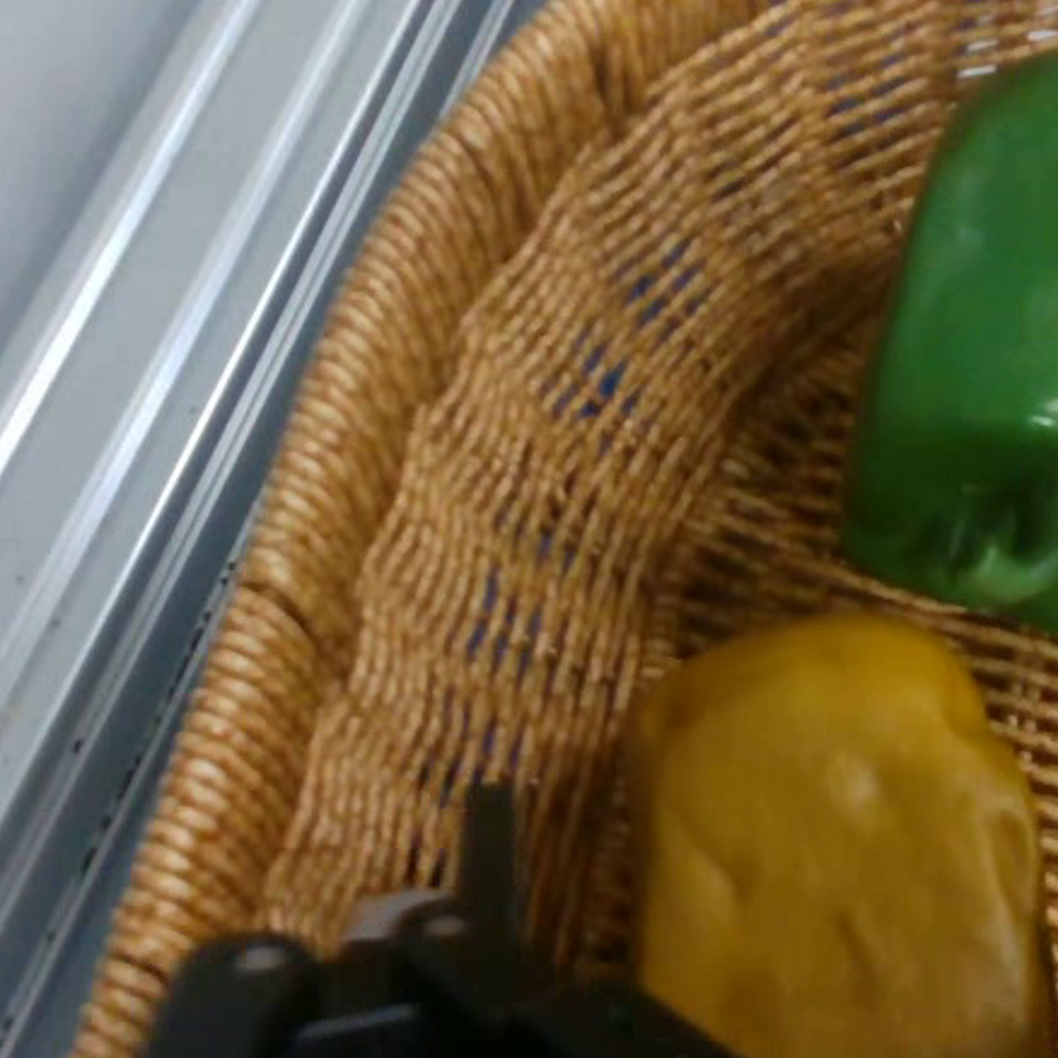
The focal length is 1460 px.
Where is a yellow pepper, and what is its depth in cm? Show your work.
Pixel: (834, 834)
Opposite edges: (637, 849), (1037, 835)
Size in the image = √((1037 − 637)² + (849 − 835)²) = 400 px
Physical size ≈ 5.0 cm
Distance from the camera = focal length × physical size / size in the image = 1460 × 5.0 / 400 = 18.2 cm
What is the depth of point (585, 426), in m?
0.246
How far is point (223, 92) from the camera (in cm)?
38.7
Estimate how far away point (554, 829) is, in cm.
23.3
